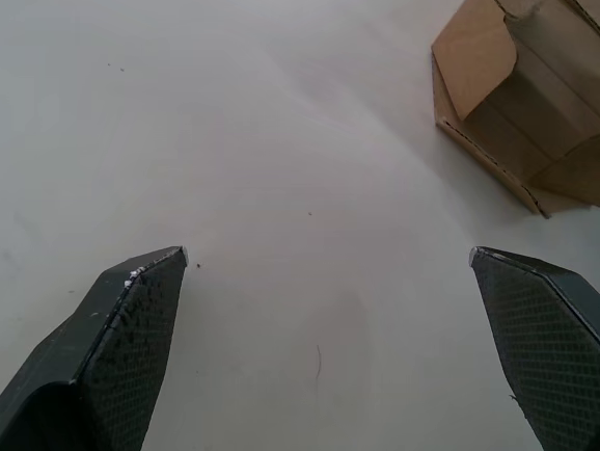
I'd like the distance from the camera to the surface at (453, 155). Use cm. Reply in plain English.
The z-distance from the camera to the surface at (453, 155) is 18 centimeters.
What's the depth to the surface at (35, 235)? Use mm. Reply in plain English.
The camera sees the surface at (35, 235) at a depth of 99 millimeters.
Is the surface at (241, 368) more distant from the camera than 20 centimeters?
No
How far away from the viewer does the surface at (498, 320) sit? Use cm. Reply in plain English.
The surface at (498, 320) is at a depth of 9 centimeters.
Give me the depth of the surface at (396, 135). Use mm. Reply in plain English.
Seen from the camera, the surface at (396, 135) lies at a depth of 170 millimeters.
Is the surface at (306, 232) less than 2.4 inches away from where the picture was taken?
No
